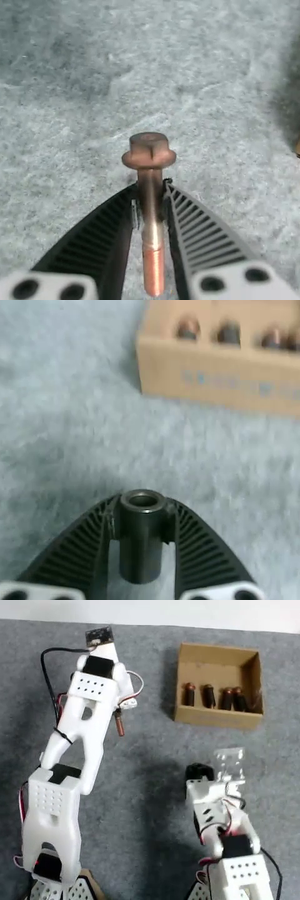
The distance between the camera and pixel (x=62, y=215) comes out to 19.2 centimetres.
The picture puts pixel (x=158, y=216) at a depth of 11.7 centimetres.
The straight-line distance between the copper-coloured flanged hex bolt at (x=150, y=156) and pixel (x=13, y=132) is 11.2 centimetres.
